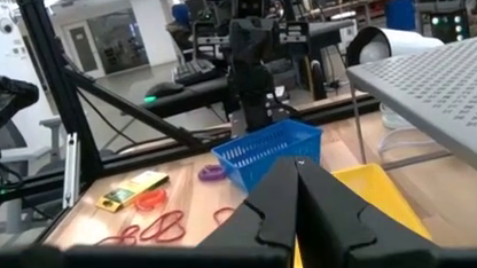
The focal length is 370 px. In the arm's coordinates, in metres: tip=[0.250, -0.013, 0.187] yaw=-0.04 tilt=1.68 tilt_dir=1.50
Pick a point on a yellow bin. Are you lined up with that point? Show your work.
Yellow bin: at (366, 179)
Going straight down, the gripper lands: below the picture
Offset right in the picture: about 0.077 m
Offset up in the picture: about 0.281 m
Picture right, in the arm's axes = (cos(yaw), sin(yaw)) = (cos(-0.04), sin(-0.04)) = (0.999, -0.040)
Picture up, in the arm's axes = (-sin(yaw), cos(yaw)) = (0.040, 0.999)
Move = offset right * picture right + offset up * picture up = 0.077 * (0.999, -0.040) + 0.281 * (0.040, 0.999) = (0.088, 0.278) m
Target = tip + move = (0.250, -0.013) + (0.088, 0.278) = (0.338, 0.265) m
Length of the move = sqrt(0.088^2 + 0.278^2) = 0.292 m
Lined up (within 0.02 m)? 0.292 >= 0.02, so no
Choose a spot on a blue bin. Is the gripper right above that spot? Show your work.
Blue bin: at (249, 165)
Going straight down, the gripper lands: below the picture
Offset right in the picture: about -0.060 m
Offset up in the picture: about 0.390 m
Picture right, in the arm's axes = (cos(yaw), sin(yaw)) = (cos(-0.04), sin(-0.04)) = (0.999, -0.040)
Picture up, in the arm's axes = (-sin(yaw), cos(yaw)) = (0.040, 0.999)
Move = offset right * picture right + offset up * picture up = -0.060 * (0.999, -0.040) + 0.390 * (0.040, 0.999) = (-0.044, 0.392) m
Target = tip + move = (0.250, -0.013) + (-0.044, 0.392) = (0.206, 0.379) m
Length of the move = sqrt((-0.044)^2 + 0.392^2) = 0.394 m
Lined up (within 0.02 m)? 0.394 >= 0.02, so no
